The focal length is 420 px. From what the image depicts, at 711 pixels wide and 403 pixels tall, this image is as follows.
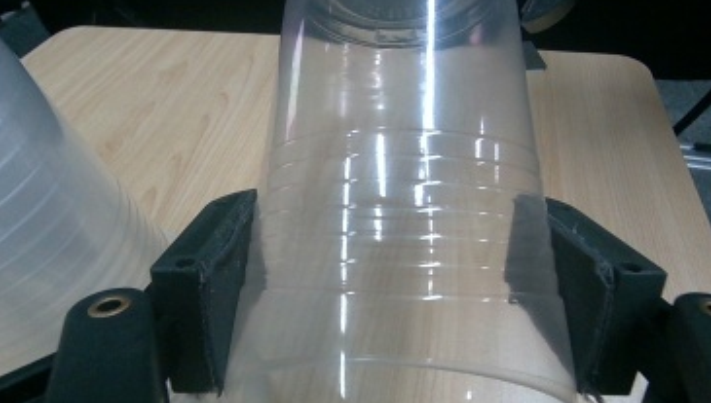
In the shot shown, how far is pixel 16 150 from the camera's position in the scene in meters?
0.07

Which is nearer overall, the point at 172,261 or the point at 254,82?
the point at 172,261

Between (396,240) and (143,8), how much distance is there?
1473mm

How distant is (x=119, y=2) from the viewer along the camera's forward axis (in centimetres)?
122.9

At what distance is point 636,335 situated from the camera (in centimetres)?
6.6

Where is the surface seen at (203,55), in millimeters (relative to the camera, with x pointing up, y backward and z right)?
(145, -417, -151)

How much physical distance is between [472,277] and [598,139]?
288 millimetres

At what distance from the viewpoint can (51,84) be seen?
397mm

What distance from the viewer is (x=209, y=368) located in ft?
0.23

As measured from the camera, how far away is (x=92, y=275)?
91 millimetres

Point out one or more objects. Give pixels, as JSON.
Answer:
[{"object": "clear plastic cup", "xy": [400, 170]}]

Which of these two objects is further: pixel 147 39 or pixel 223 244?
pixel 147 39

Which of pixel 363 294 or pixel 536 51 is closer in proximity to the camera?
pixel 363 294

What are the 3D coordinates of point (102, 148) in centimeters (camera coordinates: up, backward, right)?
(4.1, -32.6, -19.8)

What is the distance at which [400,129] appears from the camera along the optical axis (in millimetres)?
69

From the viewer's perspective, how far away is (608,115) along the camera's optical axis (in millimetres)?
319

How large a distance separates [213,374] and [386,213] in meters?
0.04
